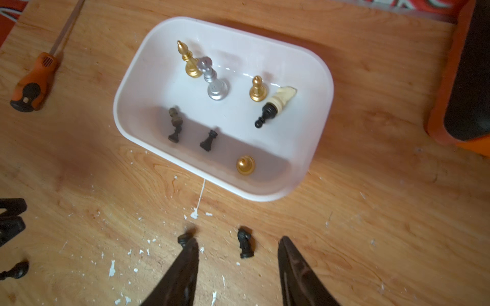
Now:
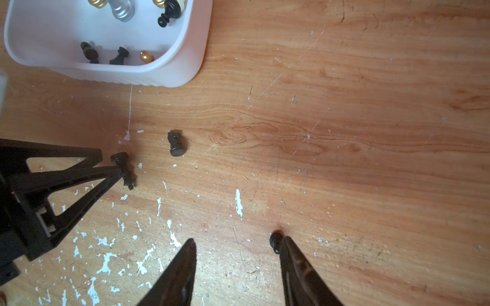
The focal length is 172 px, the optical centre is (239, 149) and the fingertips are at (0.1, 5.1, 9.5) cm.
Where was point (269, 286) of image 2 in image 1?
out of view
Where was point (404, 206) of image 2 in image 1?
out of view
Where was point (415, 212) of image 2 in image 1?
out of view
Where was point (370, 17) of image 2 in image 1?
[463, 189]
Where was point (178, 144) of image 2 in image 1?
[248, 249]
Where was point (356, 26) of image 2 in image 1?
[448, 193]
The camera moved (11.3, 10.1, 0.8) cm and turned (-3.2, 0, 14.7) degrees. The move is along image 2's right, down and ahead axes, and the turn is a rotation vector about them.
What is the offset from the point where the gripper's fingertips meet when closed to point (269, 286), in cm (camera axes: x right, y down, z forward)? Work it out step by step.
Match in image 1: out of view, so can't triangulate
Depth: about 18.4 cm
Right of the camera: about 3.2 cm
Down from the camera: about 13.7 cm
From the fingertips = (right, down, depth) - fingertips = (3.2, 13.7, 18.4) - (0.1, 5.1, 9.5) = (3.1, 8.6, 8.9) cm
Would the fingertips close on that exact spot? no
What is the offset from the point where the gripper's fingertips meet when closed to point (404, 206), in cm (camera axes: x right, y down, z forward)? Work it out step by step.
Match in image 1: out of view, so can't triangulate
Depth: about 16.7 cm
Right of the camera: about 16.0 cm
Down from the camera: about 5.2 cm
From the fingertips = (right, down, depth) - fingertips = (16.0, 5.2, 16.7) - (0.1, 5.1, 9.5) = (15.9, 0.1, 7.2) cm
Would the fingertips close on that exact spot? no
